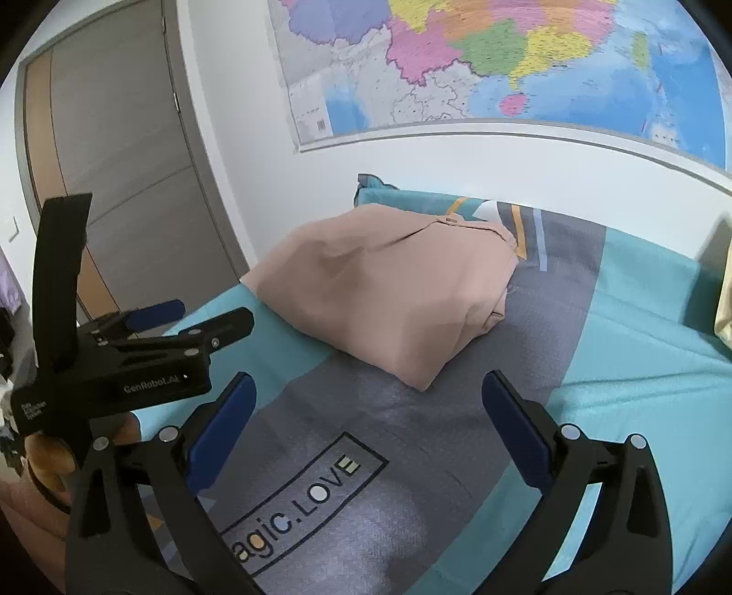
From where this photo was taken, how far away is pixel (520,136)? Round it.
About 25 centimeters from the camera.
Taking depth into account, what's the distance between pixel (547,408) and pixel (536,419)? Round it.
Best guess: 10 centimeters.
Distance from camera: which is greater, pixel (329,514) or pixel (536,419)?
My answer is pixel (329,514).
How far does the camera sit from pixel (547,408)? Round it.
I'd estimate 14 centimeters.
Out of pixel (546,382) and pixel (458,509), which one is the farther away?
Pixel (546,382), I'd say.
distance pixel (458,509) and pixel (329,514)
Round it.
Approximately 7 centimeters.
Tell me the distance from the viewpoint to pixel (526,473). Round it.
It's 7 centimeters away.
